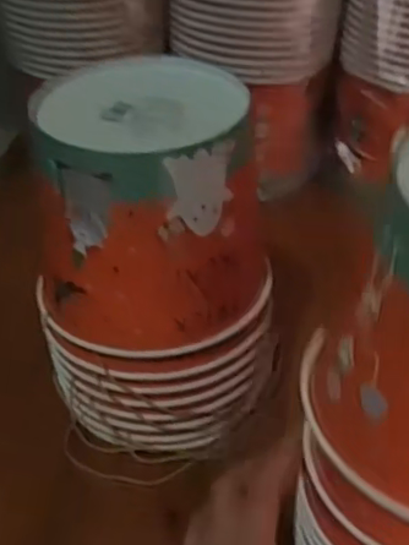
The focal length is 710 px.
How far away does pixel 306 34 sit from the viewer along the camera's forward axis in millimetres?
678

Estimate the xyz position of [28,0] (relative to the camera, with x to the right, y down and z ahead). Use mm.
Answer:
(-154, -236, 664)

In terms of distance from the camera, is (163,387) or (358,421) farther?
(163,387)

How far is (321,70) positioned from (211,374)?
37.7 centimetres

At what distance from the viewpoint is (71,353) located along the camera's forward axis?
1.557 feet

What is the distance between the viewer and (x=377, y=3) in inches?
25.21

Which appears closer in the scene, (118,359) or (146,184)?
(146,184)

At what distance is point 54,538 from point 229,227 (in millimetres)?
228

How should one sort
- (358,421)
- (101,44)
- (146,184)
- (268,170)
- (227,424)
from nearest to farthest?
(358,421), (146,184), (227,424), (101,44), (268,170)

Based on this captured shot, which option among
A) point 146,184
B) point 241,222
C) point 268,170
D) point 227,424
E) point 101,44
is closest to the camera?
point 146,184

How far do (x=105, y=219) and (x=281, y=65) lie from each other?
353 millimetres

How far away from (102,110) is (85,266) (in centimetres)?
9.7

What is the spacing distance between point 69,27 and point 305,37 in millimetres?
212

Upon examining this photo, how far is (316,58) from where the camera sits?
705mm

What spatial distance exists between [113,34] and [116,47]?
0.011m

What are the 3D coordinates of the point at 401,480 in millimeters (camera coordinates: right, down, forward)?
(89, 94, 311)

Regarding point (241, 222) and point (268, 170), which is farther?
point (268, 170)

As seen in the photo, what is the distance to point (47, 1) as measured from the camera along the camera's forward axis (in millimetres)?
660

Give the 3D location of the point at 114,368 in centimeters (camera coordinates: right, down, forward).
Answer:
(-6.0, 6.4, 46.8)

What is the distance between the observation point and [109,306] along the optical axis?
43.7 cm

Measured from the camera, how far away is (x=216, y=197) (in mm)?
421

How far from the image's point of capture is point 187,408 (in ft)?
1.601

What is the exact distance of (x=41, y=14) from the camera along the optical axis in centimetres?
66.9
